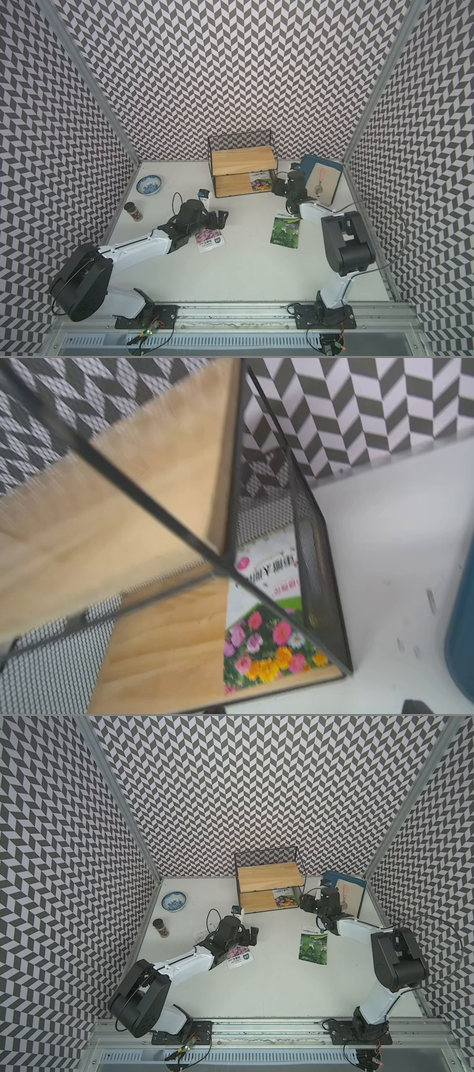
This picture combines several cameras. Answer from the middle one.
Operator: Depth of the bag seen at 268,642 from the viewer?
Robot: 221mm
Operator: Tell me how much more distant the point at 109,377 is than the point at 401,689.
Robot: 151mm
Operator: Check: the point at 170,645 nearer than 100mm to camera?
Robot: no
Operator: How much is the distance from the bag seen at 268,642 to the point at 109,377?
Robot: 298mm
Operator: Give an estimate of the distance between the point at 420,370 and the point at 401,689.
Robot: 269mm
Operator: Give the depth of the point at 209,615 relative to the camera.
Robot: 279mm
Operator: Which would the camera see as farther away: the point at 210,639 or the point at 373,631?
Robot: the point at 210,639
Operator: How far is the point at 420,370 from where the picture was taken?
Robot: 235mm
